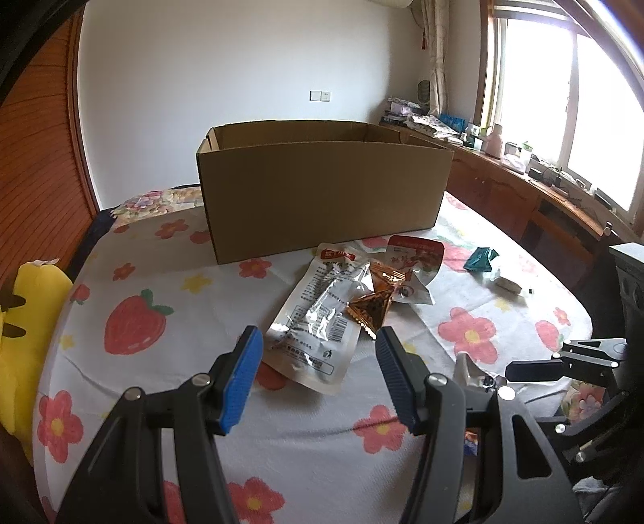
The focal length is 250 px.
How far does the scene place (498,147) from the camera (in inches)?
45.80

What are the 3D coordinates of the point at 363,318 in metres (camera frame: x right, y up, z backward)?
(0.035, -0.041, -0.195)

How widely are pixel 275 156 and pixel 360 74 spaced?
210.4 centimetres

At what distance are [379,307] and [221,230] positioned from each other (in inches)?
6.52

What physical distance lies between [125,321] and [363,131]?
1.630 ft

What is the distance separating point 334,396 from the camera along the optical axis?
0.151 meters

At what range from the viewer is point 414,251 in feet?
0.826

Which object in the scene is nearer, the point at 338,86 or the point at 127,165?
the point at 127,165

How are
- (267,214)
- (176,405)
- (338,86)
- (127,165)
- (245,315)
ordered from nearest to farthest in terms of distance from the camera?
(176,405) → (245,315) → (267,214) → (127,165) → (338,86)

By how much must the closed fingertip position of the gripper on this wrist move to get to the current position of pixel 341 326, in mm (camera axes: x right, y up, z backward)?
(17, -10, -53)

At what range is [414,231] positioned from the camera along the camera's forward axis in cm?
33.3

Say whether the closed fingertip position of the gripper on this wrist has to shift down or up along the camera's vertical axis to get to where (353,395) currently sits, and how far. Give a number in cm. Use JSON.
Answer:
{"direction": "down", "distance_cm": 5.3}

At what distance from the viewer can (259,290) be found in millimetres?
230

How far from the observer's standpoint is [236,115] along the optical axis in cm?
153.6

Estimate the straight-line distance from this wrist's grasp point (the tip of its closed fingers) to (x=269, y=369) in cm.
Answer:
6.3

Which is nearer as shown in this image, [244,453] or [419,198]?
[244,453]

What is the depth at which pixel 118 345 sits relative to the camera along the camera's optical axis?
0.159 metres

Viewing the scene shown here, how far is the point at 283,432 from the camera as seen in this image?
12.9 cm

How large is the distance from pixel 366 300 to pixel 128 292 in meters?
0.250

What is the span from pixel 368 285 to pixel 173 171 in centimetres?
198.5

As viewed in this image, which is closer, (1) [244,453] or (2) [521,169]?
(1) [244,453]

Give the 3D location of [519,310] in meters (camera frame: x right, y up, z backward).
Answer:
(0.233, -0.049, -0.215)

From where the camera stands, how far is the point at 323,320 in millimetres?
183

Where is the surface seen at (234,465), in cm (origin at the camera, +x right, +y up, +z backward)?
(-5.1, -11.9, -10.7)

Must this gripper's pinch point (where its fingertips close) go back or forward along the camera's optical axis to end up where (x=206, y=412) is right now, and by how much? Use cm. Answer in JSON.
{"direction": "back", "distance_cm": 6.7}

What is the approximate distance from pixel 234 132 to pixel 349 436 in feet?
1.456

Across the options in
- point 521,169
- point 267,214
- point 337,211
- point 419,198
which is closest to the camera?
point 267,214
